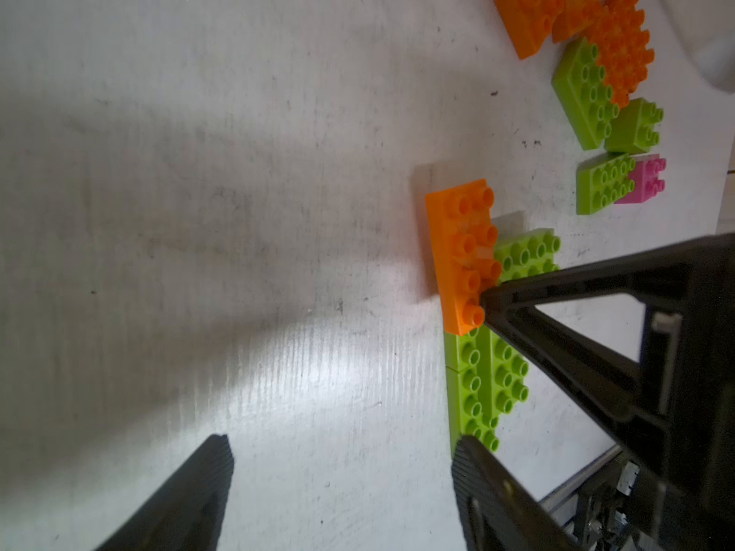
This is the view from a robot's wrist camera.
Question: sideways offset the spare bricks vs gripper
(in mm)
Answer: 177 mm right

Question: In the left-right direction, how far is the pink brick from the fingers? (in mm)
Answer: 241 mm right

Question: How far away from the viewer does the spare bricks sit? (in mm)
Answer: 207 mm

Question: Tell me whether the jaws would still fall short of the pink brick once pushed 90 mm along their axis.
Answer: Yes

